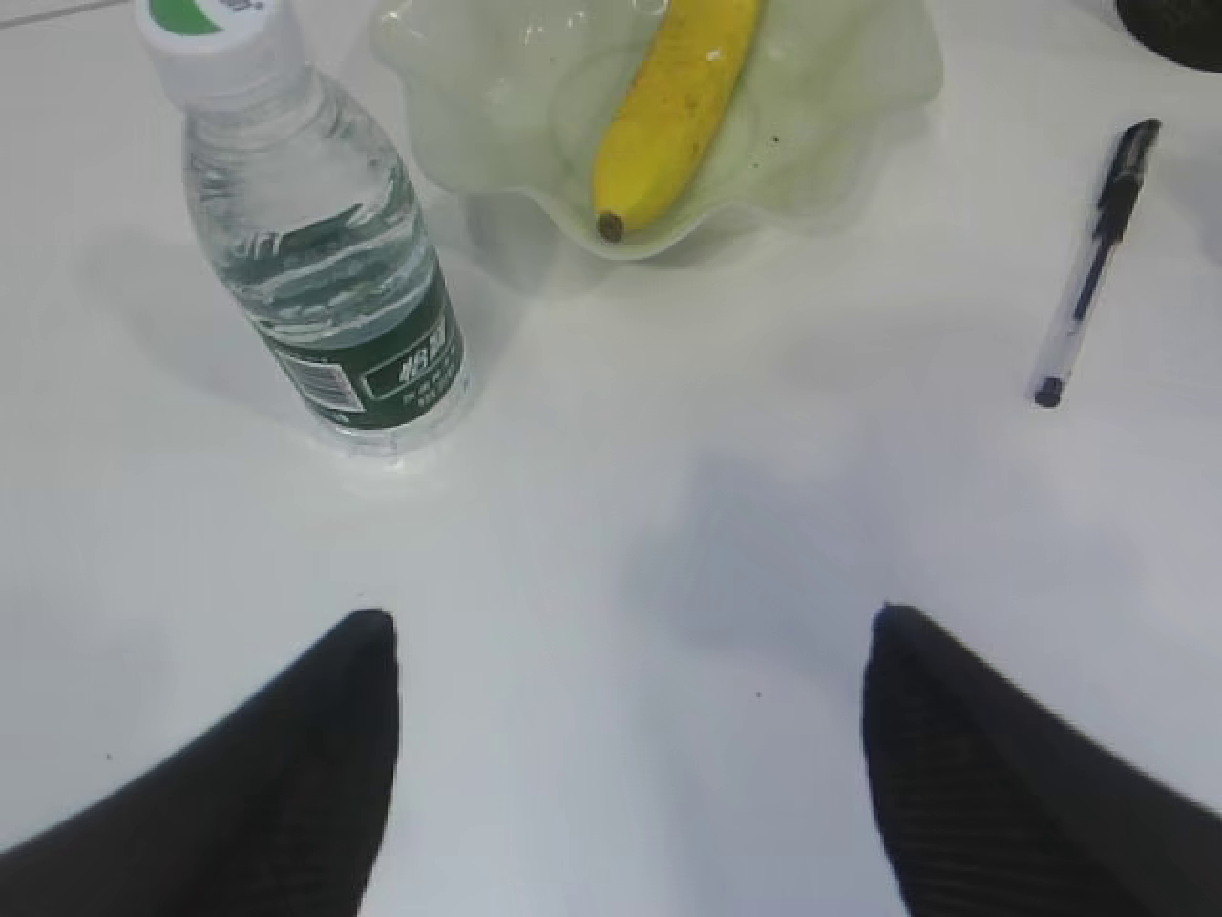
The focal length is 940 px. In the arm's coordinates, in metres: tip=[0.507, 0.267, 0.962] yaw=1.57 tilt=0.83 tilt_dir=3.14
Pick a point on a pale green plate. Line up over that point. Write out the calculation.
Pale green plate: at (516, 85)
Spot straight below the gripper: (617, 803)
Offset right in the image ~ -0.048 m
Offset up in the image ~ 0.296 m
Image right, in the arm's axes = (cos(yaw), sin(yaw)) = (cos(1.57), sin(1.57)) = (0.001, 1.000)
Image up, in the arm's axes = (-sin(yaw), cos(yaw)) = (-1.000, 0.001)
Move = offset right * image right + offset up * image up = -0.048 * (0.001, 1.000) + 0.296 * (-1.000, 0.001) = (-0.296, -0.048) m
Goal = tip + move = (0.507, 0.267) + (-0.296, -0.048) = (0.211, 0.219) m
Length of the move = sqrt((-0.296)**2 + (-0.048)**2) = 0.300 m
Lined up before moving (within 0.02 m)? 0.300 >= 0.02, so no
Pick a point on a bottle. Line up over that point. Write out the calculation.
Bottle: at (302, 209)
Spot straight below the gripper: (617, 803)
Offset right in the image ~ -0.080 m
Offset up in the image ~ 0.125 m
Image right, in the arm's axes = (cos(yaw), sin(yaw)) = (cos(1.57), sin(1.57)) = (0.001, 1.000)
Image up, in the arm's axes = (-sin(yaw), cos(yaw)) = (-1.000, 0.001)
Move = offset right * image right + offset up * image up = -0.080 * (0.001, 1.000) + 0.125 * (-1.000, 0.001) = (-0.125, -0.080) m
Goal = tip + move = (0.507, 0.267) + (-0.125, -0.080) = (0.382, 0.187) m
Length of the move = sqrt((-0.125)**2 + (-0.080)**2) = 0.148 m
Lined up before moving (within 0.02 m)? 0.148 >= 0.02, so no
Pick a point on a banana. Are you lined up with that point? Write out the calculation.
Banana: at (659, 134)
Spot straight below the gripper: (617, 803)
Offset right in the image ~ 0.013 m
Offset up in the image ~ 0.236 m
Image right, in the arm's axes = (cos(yaw), sin(yaw)) = (cos(1.57), sin(1.57)) = (0.001, 1.000)
Image up, in the arm's axes = (-sin(yaw), cos(yaw)) = (-1.000, 0.001)
Move = offset right * image right + offset up * image up = 0.013 * (0.001, 1.000) + 0.236 * (-1.000, 0.001) = (-0.236, 0.013) m
Goal = tip + move = (0.507, 0.267) + (-0.236, 0.013) = (0.271, 0.280) m
Length of the move = sqrt((-0.236)**2 + 0.013**2) = 0.236 m
Lined up (within 0.02 m)? 0.236 >= 0.02, so no
